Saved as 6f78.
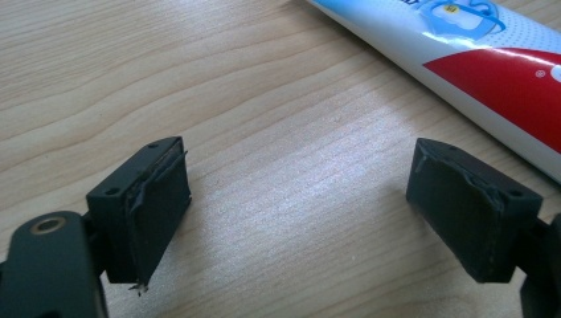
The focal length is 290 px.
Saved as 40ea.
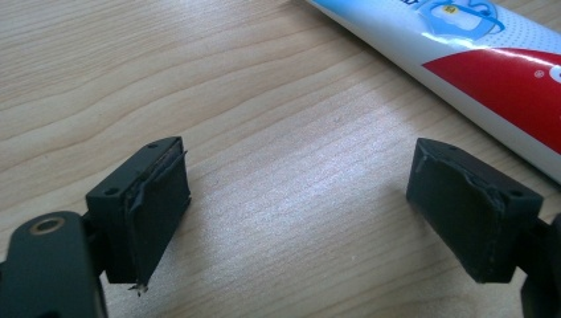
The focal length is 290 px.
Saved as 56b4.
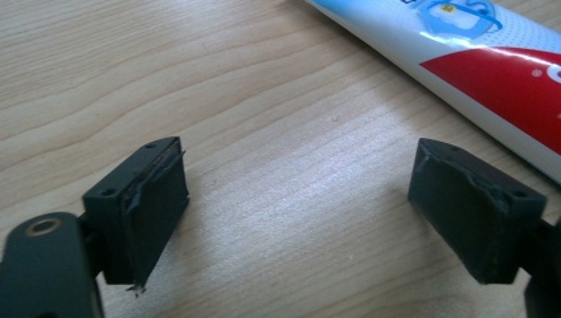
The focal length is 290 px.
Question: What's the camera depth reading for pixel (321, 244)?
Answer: 3.8 inches

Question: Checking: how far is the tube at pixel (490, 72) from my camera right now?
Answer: 3.9 inches

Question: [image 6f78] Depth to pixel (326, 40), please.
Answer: 5.4 inches

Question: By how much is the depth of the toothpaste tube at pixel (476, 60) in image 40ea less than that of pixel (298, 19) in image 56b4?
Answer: 1.6 inches

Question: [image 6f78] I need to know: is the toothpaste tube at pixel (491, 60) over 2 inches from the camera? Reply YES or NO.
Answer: YES

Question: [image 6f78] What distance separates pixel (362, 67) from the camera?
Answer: 5.1 inches

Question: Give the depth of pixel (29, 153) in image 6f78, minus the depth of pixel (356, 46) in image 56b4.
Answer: -1.0 inches

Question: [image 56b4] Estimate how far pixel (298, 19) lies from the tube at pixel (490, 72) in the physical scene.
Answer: 3.4 inches

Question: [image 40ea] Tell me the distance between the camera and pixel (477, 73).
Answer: 4.0 inches

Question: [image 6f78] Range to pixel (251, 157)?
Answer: 4.4 inches

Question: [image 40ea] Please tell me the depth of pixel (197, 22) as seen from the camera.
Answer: 5.5 inches

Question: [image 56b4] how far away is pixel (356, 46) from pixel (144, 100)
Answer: 3.9 inches

